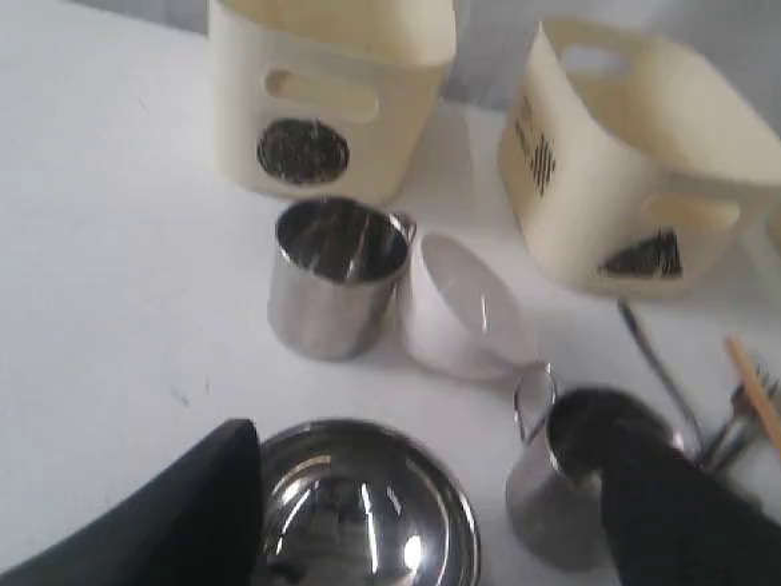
- Is the steel bowl at (359, 534) higher or lower than the gripper's aim point in the wrist camera, and by what distance in inches?
= 5.6 down
- how far ahead along the gripper direction is the steel bowl at (359, 534)
[inches] Just the number.
= 5.8
- The steel bowl at (359, 534) sideways from the fingers: how far in inches?
= 1.3 left
